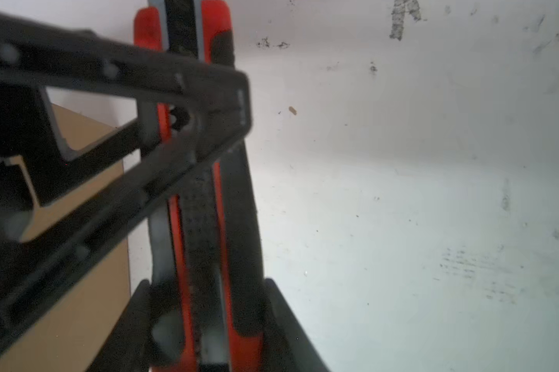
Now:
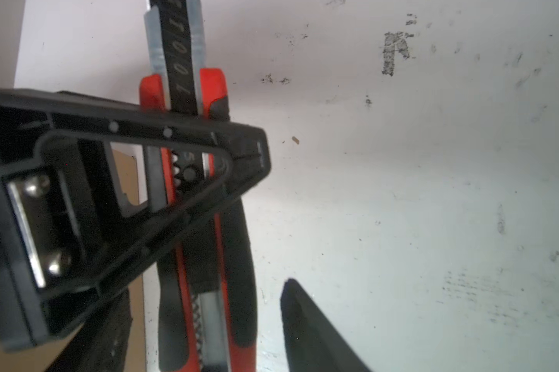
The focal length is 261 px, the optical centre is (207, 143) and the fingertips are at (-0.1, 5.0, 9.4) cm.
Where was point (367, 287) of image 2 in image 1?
[362, 265]
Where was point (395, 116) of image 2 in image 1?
[401, 84]
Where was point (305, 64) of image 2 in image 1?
[305, 26]
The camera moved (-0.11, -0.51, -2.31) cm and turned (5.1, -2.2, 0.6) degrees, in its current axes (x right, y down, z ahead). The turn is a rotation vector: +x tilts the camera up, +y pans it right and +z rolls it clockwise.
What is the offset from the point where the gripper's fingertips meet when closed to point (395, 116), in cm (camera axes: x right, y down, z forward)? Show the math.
In image 1: (401, 84)
Lens distortion: small
Corrected for the turn = (401, 84) rotated by (-5.1, 2.2, -0.6) degrees = (413, 105)
Parallax in x = 413 − 395 = 18 px
Pixels from centre = 413 − 207 = 206 px
Depth = (focal length × move right − pixels from centre × move ahead) / parallax = (261 × (-0.11) − 206 × (-2.31)) / 18 = (-28.71 − (-475.86)) / 18 = 447.15 / 18 = 24.8 cm
Right of the camera ≈ 17.9 cm
Down from the camera ≈ -2.4 cm
Offset = (right, down, depth) − fingertips = (17.9, -2.4, 24.8) − (-0.1, 5.0, 9.4) = (18.0, -7.4, 15.4) cm
Between the fingers? no
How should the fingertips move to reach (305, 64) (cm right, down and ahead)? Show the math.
In image 1: (305, 26)
Lens distortion: small, but non-square pixels can throw off triangulation
Depth ≈ 28.9 cm
Right of the camera ≈ 10.9 cm
Down from the camera ≈ -8.2 cm
Offset = (right, down, depth) − fingertips = (10.9, -8.2, 28.9) − (-0.1, 5.0, 9.4) = (11.0, -13.2, 19.5) cm
Between the fingers? no
